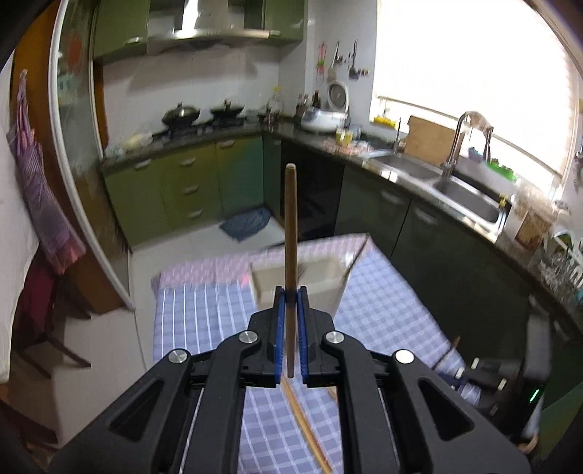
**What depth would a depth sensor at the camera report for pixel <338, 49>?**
About 4.3 feet from the camera.

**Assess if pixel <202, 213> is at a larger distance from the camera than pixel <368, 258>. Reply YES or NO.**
YES

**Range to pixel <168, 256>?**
I'd say 5.2 feet.

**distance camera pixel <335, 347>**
Roughly 0.2 feet.

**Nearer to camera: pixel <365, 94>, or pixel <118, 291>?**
Closer: pixel <118, 291>

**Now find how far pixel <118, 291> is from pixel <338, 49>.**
roughly 7.7 feet

